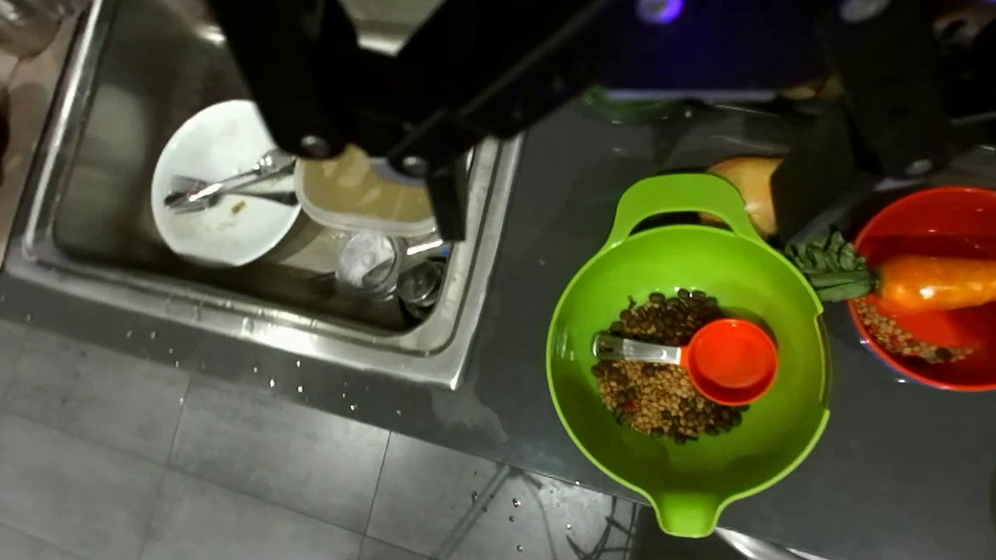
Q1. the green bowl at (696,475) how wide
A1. 8.1 inches

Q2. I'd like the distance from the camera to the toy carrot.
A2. 16.5 inches

